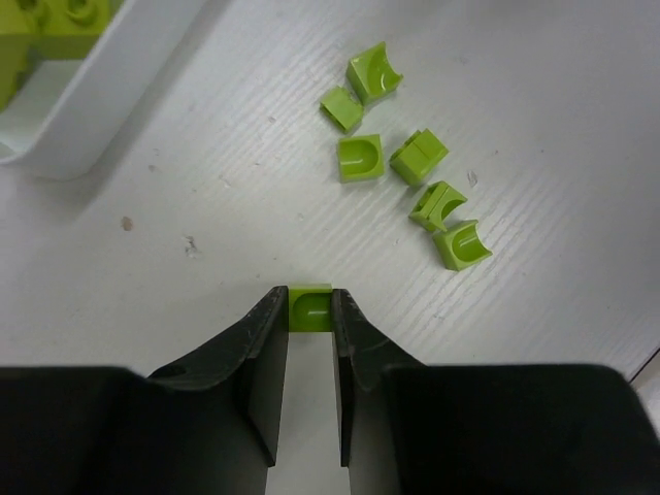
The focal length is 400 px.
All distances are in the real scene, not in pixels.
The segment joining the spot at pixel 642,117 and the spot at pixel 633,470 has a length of 20 cm.
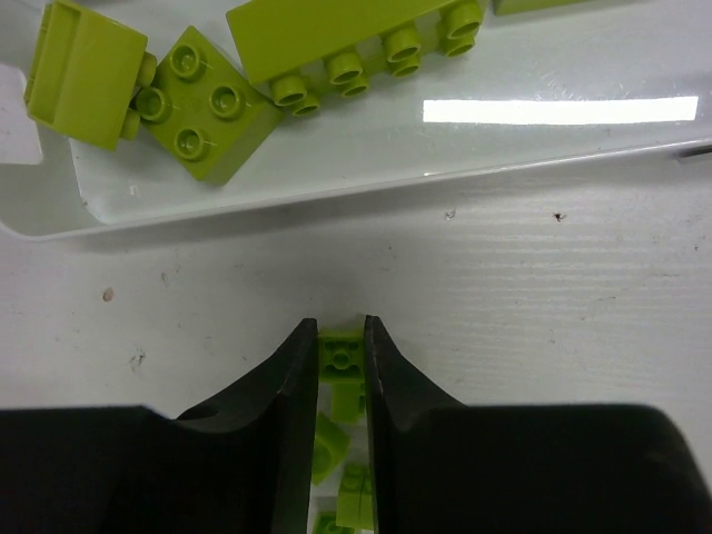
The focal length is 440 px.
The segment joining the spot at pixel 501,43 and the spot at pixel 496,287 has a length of 8 cm.
